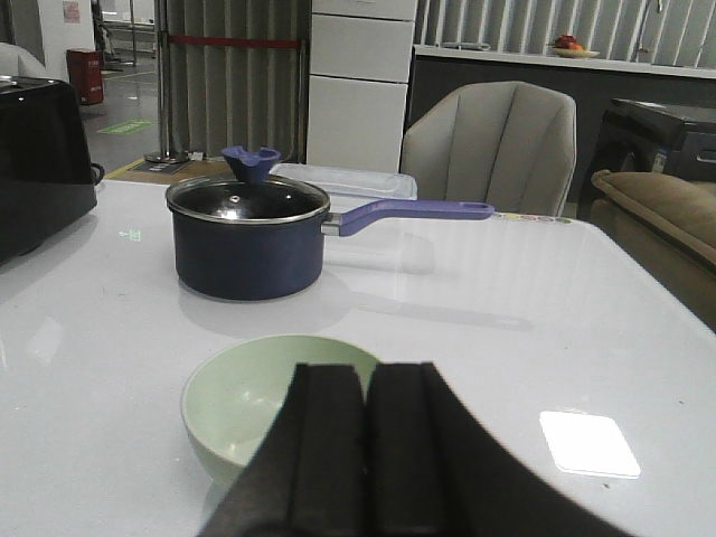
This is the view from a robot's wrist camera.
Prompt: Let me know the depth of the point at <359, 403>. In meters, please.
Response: Its depth is about 0.096 m.

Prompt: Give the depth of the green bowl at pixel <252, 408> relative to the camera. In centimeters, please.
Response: 40.4 cm, roughly.

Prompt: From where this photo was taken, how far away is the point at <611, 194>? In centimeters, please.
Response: The depth is 166.5 cm.

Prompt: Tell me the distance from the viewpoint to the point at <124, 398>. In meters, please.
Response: Depth: 0.414 m.

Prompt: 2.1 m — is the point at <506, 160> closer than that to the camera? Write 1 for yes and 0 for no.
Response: 1

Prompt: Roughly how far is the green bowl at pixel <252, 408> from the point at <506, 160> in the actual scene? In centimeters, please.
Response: About 129.0 cm.

